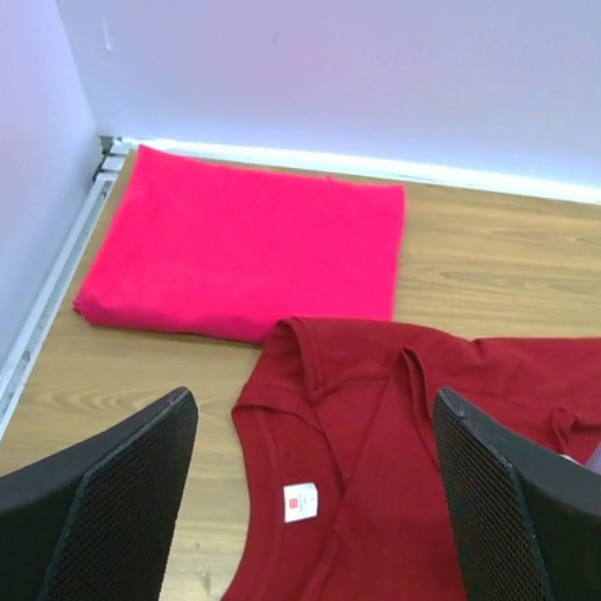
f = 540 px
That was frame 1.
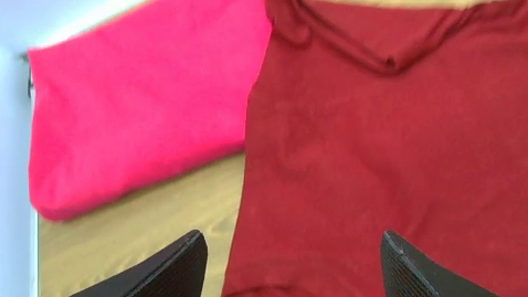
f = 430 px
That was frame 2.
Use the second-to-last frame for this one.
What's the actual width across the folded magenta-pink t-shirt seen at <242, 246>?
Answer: 10.5 inches
